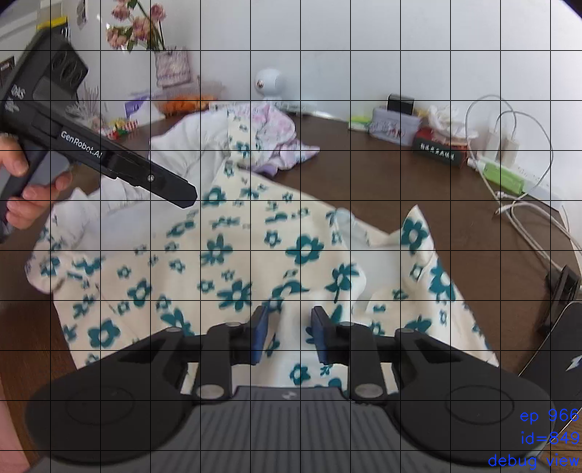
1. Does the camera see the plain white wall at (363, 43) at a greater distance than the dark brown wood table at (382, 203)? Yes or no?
Yes.
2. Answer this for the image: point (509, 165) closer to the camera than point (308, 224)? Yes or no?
No.
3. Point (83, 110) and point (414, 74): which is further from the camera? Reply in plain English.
It would be point (83, 110).
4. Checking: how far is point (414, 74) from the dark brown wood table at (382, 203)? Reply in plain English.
They're about 38.3 centimetres apart.
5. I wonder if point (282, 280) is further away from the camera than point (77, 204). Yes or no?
No.
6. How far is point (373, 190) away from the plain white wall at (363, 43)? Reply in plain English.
About 42.1 centimetres, straight-line.
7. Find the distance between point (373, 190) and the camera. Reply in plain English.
35.6 centimetres, roughly.
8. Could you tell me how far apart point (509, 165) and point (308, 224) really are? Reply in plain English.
About 46.1 centimetres apart.
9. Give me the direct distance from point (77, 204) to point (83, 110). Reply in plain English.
I'd say 233.4 centimetres.
